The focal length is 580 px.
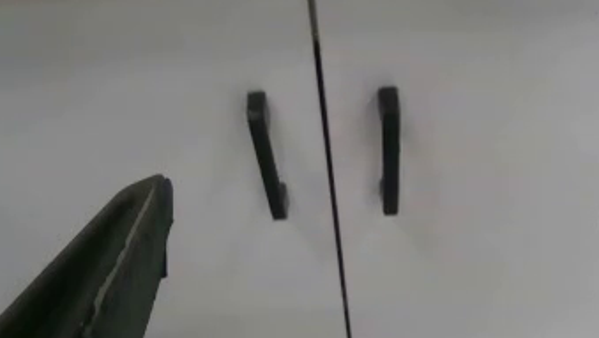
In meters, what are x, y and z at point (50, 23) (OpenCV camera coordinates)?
(-0.123, -0.071, 0.305)

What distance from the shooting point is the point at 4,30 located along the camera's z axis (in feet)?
1.010

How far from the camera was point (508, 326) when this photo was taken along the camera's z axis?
533 mm

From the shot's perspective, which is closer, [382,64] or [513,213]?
[382,64]

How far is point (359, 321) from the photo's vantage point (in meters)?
0.527

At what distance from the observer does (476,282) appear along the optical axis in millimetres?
483

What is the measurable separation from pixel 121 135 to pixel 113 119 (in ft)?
0.043

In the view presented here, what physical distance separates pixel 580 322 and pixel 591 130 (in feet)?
0.825

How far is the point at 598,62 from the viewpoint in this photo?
1.077 feet

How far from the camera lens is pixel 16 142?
0.365 metres

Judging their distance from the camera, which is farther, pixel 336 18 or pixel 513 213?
pixel 513 213

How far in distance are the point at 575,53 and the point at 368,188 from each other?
15.8 cm

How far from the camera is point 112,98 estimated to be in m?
0.343

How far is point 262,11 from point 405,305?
308 millimetres

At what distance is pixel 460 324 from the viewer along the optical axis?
1.744ft

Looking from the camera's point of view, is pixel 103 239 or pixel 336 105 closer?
pixel 103 239

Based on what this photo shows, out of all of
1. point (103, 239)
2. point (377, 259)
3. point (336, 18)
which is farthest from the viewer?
point (377, 259)

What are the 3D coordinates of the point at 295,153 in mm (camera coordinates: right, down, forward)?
(-1, -10, 380)

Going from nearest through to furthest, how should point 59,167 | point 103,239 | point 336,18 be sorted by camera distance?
point 103,239 < point 336,18 < point 59,167

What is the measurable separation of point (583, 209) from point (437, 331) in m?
0.195

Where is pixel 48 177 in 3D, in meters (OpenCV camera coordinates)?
(-0.161, 0.007, 0.389)

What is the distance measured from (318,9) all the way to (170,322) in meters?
0.338

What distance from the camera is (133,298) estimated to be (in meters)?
0.103
